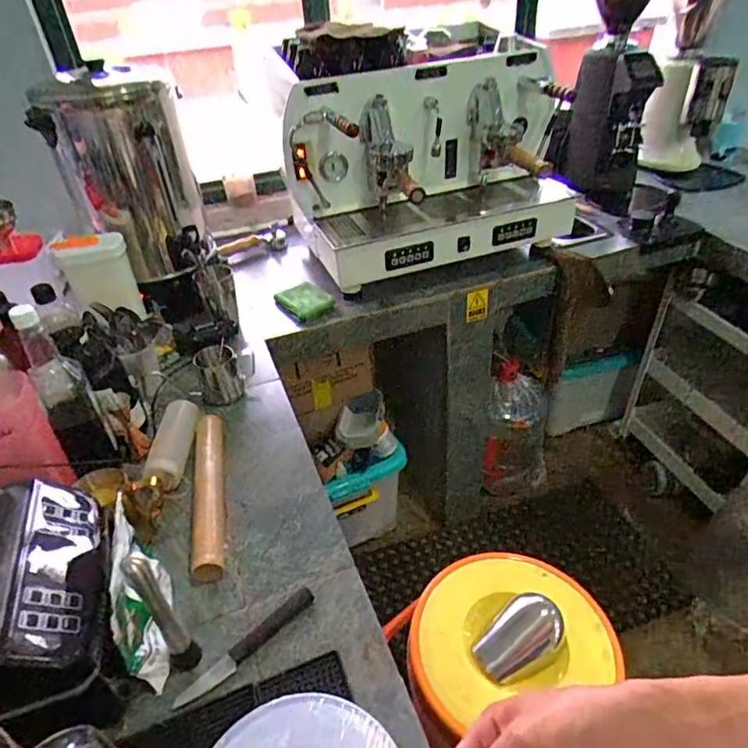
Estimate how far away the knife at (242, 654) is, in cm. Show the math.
Edges: (174, 710), (309, 589)
Physical size across the line of sight ≈ 21.7 cm
Size in pixels = √((309 - 174)² + (710 - 589)²) = 181 px
Focal length ≈ 540 px
Depth = focal length · physical size / size in pixels = 540 · 21.7 / 181 = 64.7 cm
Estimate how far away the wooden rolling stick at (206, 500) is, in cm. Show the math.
Edges: (212, 414), (206, 583)
Physical size across the line of sight ≈ 25.6 cm
Size in pixels = √((212 - 206)² + (583 - 414)²) = 169 px
Depth = focal length · physical size / size in pixels = 540 · 25.6 / 169 = 81.8 cm
